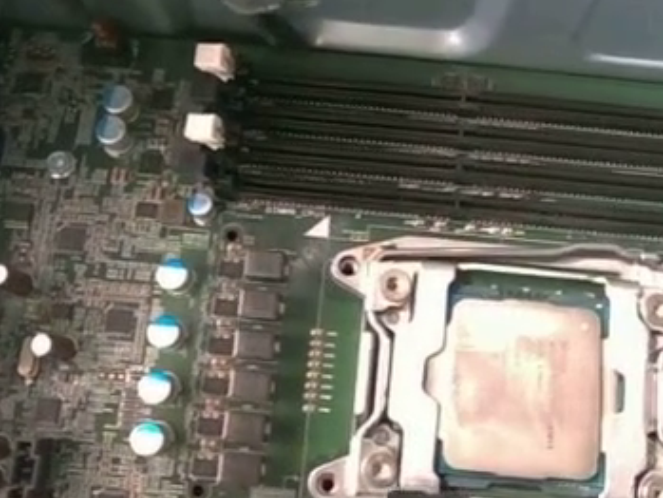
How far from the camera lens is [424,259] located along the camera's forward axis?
19.9 centimetres

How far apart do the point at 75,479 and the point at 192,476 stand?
0.03 metres

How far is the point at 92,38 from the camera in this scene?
0.22m

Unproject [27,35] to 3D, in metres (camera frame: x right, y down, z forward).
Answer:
(-0.087, -0.062, 0.221)

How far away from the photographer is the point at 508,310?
0.624 feet

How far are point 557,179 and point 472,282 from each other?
3.8 cm

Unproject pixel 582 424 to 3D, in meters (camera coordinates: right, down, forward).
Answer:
(0.062, 0.044, 0.184)

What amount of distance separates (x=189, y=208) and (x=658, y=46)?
0.437 ft

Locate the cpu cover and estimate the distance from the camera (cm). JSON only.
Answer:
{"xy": [394, 363], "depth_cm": 19.1}

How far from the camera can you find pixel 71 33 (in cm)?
22.0

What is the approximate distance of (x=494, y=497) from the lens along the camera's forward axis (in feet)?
0.61

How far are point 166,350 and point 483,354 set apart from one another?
0.264ft

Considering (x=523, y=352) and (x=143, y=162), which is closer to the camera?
(x=523, y=352)

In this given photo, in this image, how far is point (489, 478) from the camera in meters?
0.18

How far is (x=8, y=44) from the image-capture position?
8.68 inches

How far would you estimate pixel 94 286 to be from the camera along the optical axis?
20.4 cm

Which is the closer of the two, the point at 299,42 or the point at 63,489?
the point at 63,489
